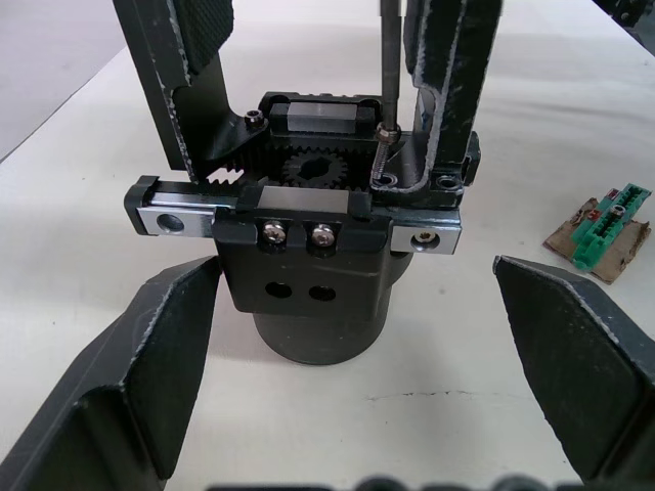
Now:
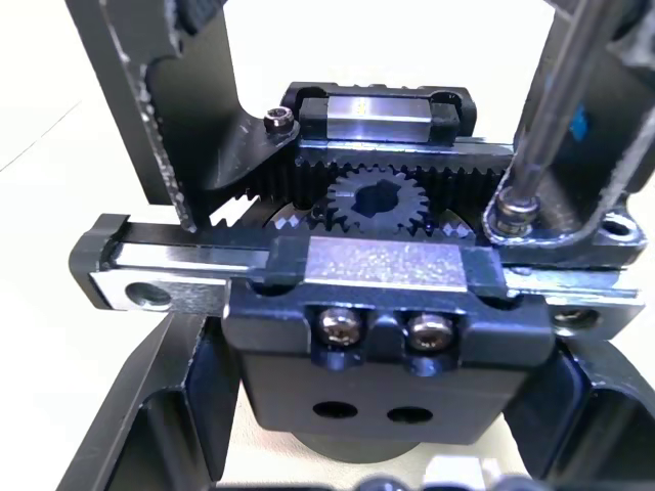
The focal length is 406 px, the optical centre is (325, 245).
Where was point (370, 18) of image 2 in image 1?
[332, 18]
